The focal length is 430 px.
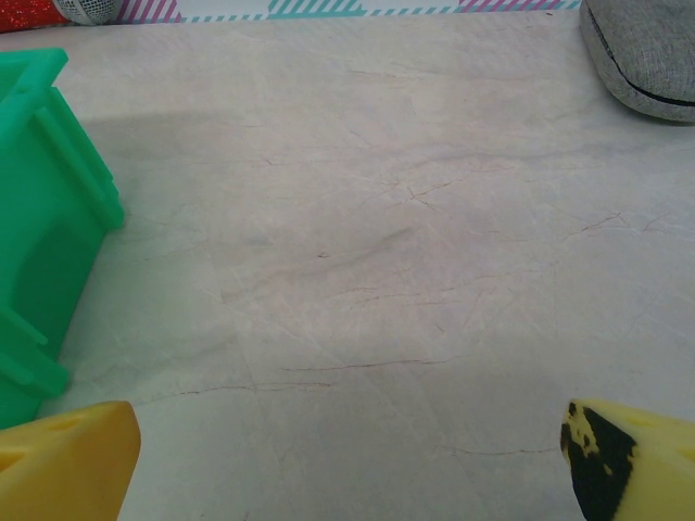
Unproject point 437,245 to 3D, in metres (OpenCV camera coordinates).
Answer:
(0.045, -0.008, 0.202)

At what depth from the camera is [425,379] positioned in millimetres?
163

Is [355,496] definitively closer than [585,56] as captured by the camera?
Yes

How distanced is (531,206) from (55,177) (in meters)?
0.218

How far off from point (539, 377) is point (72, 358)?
189 mm

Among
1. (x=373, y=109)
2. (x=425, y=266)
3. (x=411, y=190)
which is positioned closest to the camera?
(x=425, y=266)

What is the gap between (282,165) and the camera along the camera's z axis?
24.6 centimetres

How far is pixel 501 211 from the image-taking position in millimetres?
214

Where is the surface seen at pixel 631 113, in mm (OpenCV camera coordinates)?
(176, -90, 257)

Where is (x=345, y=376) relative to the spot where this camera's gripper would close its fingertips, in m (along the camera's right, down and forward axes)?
(0.000, 0.009, 0.073)

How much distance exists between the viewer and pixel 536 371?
0.161 metres

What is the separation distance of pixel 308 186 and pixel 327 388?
0.115m

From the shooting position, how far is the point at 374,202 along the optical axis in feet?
0.731

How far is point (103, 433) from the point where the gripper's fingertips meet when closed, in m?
0.049

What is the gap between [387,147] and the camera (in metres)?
0.251

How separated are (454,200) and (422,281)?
0.180 feet

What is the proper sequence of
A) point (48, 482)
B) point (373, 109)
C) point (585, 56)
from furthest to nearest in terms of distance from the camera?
point (585, 56), point (373, 109), point (48, 482)

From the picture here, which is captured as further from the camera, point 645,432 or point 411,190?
point 411,190

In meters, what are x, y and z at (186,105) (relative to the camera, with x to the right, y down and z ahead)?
(-0.108, -0.108, 0.293)

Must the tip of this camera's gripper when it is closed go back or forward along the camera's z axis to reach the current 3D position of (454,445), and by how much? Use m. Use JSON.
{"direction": "forward", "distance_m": 0.054}

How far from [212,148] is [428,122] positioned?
134mm

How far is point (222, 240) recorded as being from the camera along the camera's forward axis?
0.700 ft

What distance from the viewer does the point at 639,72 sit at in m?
0.241

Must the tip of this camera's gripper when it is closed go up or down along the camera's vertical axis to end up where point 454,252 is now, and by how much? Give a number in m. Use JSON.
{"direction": "up", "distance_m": 0.040}

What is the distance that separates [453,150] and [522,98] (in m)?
0.072

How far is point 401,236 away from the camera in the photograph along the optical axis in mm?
208

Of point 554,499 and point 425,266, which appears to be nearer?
point 554,499
